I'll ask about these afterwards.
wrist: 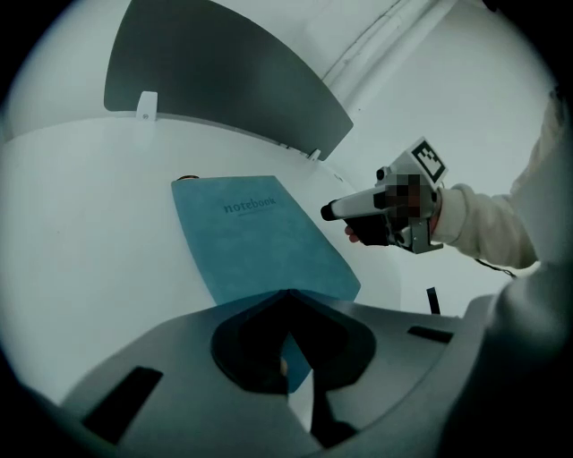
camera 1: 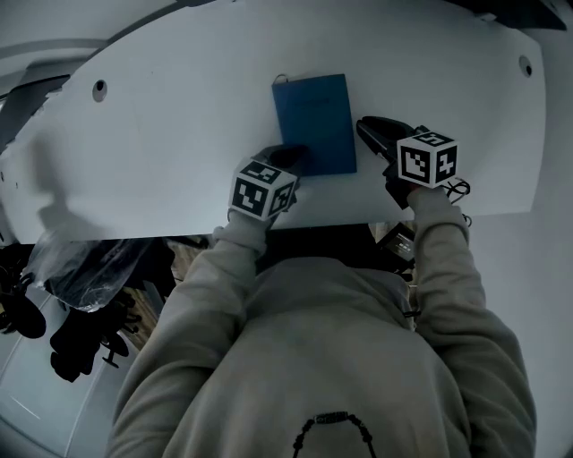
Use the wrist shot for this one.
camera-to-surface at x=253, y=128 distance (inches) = 13
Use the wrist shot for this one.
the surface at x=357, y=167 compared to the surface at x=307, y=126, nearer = surface at x=307, y=126
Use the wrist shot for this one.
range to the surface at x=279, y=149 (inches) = 17
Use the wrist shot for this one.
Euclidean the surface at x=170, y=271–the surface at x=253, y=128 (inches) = 16
